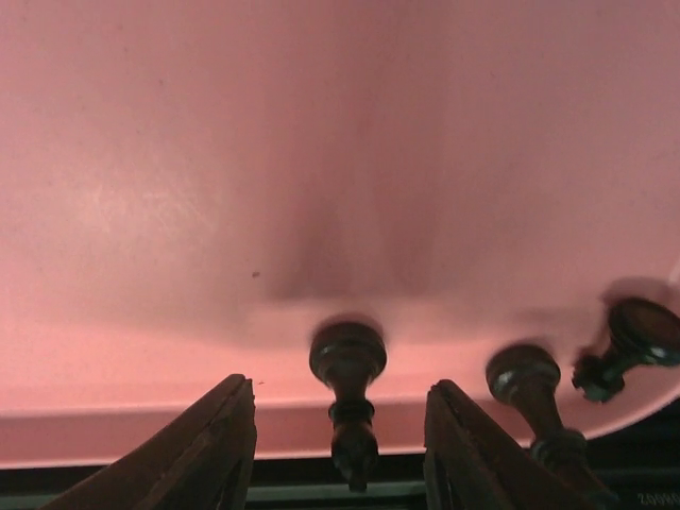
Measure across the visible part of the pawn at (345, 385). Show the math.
True size ≈ 3.3 cm
Endpoints: (338, 468), (351, 322)
Size in pixels = √((351 - 338)² + (468 - 322)²) = 147 px
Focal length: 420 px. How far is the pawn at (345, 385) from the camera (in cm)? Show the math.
Depth = focal length × true size / size in pixels = 420 × 3.3 / 147 = 9.4 cm
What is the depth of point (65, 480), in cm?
14.7
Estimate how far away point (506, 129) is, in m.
0.079
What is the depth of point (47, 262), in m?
0.092
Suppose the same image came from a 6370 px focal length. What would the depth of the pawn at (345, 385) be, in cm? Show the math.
Depth = focal length × true size / size in pixels = 6370 × 3.3 / 147 = 143.0 cm
